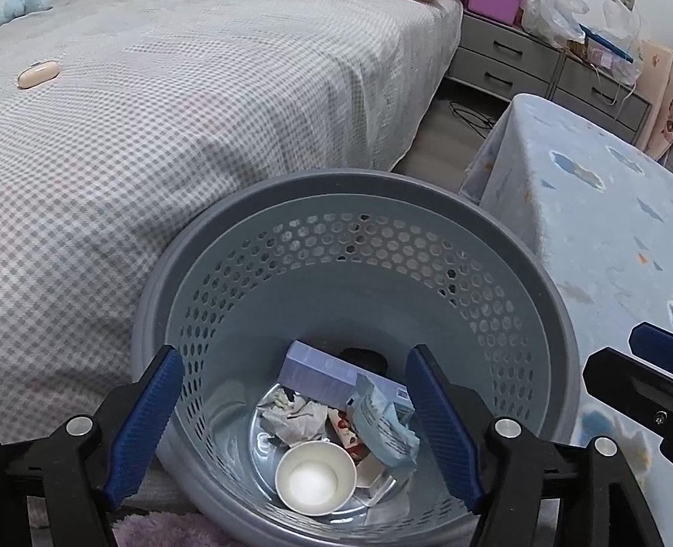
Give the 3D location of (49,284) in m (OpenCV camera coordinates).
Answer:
(-0.142, 0.006, 0.143)

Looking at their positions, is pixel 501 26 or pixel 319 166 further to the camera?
pixel 501 26

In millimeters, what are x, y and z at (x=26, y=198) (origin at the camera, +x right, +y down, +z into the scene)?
(-169, -41, 146)

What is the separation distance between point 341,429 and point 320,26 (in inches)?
19.33

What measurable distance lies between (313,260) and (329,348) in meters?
0.134

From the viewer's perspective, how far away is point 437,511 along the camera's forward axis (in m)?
0.175

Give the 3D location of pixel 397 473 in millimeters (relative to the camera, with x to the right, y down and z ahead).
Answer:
(66, 199, 327)

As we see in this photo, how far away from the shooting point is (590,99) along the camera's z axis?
1.177 m

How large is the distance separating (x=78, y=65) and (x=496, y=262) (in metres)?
0.454

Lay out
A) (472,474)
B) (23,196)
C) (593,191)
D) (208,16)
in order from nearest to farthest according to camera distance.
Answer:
(472,474) → (23,196) → (593,191) → (208,16)

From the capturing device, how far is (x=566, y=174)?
374mm

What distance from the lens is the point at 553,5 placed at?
0.947 metres

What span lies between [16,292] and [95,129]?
12.7cm

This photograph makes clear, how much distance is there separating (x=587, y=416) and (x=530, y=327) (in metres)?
0.076

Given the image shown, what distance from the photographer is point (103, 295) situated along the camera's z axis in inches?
6.86

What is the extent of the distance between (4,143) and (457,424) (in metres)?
0.319

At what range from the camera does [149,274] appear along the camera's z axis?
0.204m

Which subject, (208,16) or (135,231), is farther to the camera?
(208,16)

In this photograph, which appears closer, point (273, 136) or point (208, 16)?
point (273, 136)

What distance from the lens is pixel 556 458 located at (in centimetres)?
6.9

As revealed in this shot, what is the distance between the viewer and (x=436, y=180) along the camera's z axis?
3.492 feet

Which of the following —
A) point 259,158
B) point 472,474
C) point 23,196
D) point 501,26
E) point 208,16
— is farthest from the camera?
point 501,26

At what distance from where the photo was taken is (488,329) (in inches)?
10.97
